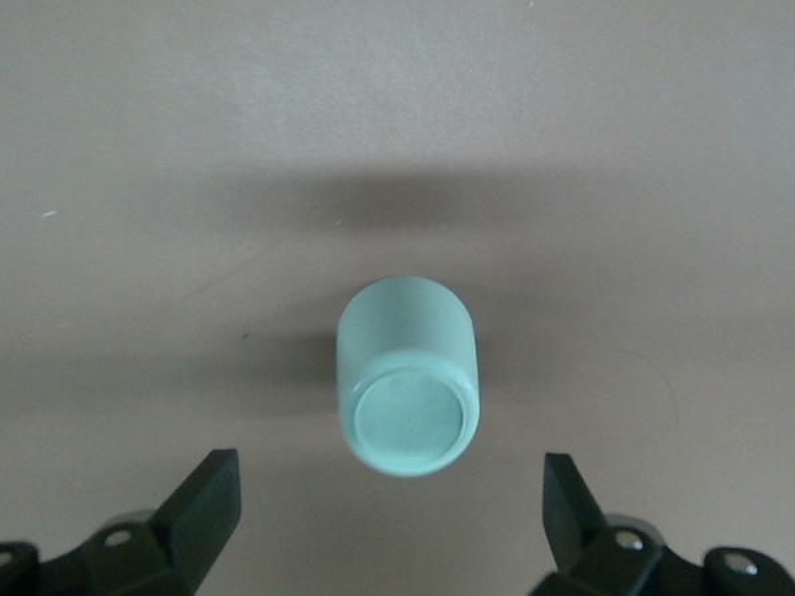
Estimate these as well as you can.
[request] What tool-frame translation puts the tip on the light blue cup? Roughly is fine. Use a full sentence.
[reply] The arm brings its fingertips to the light blue cup by translating the gripper 0 cm to the right, 3 cm up and 5 cm forward.
